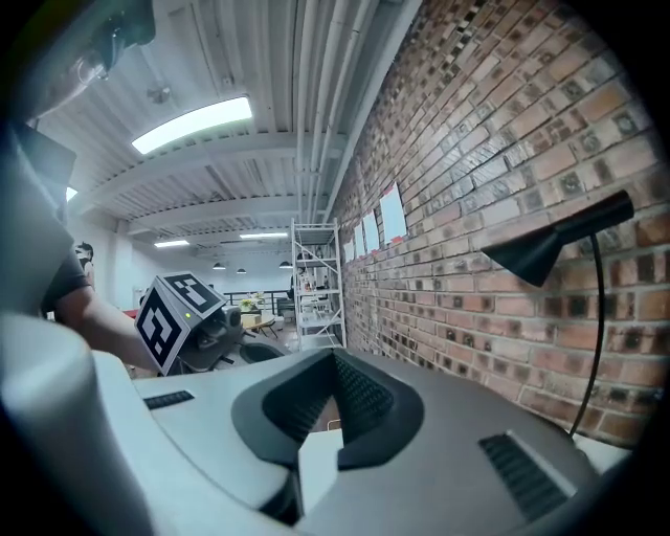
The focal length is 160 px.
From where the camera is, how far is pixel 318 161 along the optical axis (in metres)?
1.74

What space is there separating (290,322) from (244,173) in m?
3.58

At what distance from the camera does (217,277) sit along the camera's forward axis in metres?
3.83

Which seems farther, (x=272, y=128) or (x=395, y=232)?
(x=272, y=128)

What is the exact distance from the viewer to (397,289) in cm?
83.2

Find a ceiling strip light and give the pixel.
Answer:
[194,124]

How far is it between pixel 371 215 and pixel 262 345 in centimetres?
110.1

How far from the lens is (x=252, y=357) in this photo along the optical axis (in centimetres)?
15.1

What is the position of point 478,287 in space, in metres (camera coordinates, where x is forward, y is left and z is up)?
(0.375, -0.436, -0.064)

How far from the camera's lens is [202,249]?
3.76m

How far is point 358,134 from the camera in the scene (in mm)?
1173

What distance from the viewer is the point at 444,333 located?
19.79 inches

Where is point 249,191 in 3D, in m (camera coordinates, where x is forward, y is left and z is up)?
(2.762, 1.668, 1.496)

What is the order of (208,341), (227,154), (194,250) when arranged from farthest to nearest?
(194,250) → (227,154) → (208,341)

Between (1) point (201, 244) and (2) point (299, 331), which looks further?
(1) point (201, 244)

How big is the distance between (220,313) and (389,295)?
2.960 ft

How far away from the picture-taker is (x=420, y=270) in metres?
0.65

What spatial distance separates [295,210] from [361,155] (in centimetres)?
225.7
